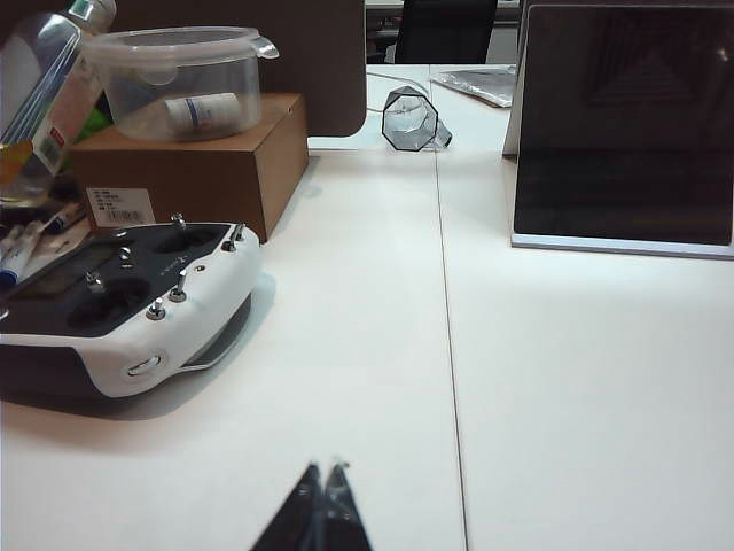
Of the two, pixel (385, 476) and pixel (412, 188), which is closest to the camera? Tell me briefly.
That's pixel (385, 476).
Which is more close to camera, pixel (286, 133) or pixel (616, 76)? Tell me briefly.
Going with pixel (616, 76).
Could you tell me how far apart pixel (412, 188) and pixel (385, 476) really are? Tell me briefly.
Approximately 0.405 m.
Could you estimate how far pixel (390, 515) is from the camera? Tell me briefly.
The depth is 0.261 m.
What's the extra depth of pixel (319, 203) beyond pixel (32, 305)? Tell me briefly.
It's 0.261 m farther away.
